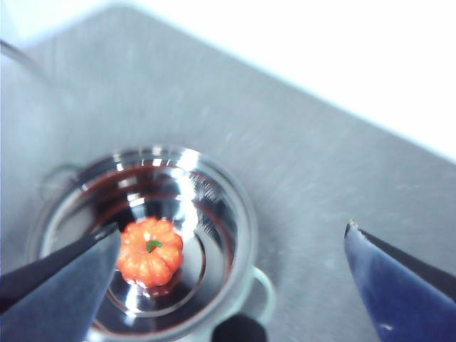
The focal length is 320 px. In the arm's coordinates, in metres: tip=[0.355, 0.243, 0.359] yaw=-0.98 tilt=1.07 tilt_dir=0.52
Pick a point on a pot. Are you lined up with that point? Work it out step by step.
Pot: at (239, 207)
Spot straight below the gripper: below the image
Gap right in the image ≈ 0.033 m
Gap up in the image ≈ 0.143 m
Image right, in the arm's axes = (cos(yaw), sin(yaw)) = (cos(-0.98), sin(-0.98)) = (0.557, -0.830)
Image up, in the arm's axes = (-sin(yaw), cos(yaw)) = (0.830, 0.557)
Move = gap right × image right + gap up × image up = 0.033 × (0.557, -0.830) + 0.143 × (0.830, 0.557) = (0.137, 0.052) m
Goal = tip + move = (0.355, 0.243) + (0.137, 0.052) = (0.492, 0.295) m
Length of the move = √(0.137² + 0.052²) = 0.147 m
Lined up (within 0.02 m)? 0.147 ≥ 0.02, so no
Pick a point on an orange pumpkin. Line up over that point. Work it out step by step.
Orange pumpkin: at (149, 251)
Spot straight below the gripper: below the image
Gap right in the image ≈ -0.063 m
Gap up in the image ≈ 0.093 m
Image right, in the arm's axes = (cos(yaw), sin(yaw)) = (cos(-0.98), sin(-0.98)) = (0.557, -0.830)
Image up, in the arm's axes = (-sin(yaw), cos(yaw)) = (0.830, 0.557)
Move = gap right × image right + gap up × image up = -0.063 × (0.557, -0.830) + 0.093 × (0.830, 0.557) = (0.042, 0.104) m
Goal = tip + move = (0.355, 0.243) + (0.042, 0.104) = (0.397, 0.347) m
Length of the move = √(0.042² + 0.104²) = 0.112 m
Lined up already (within 0.02 m)? 0.112 ≥ 0.02, so no
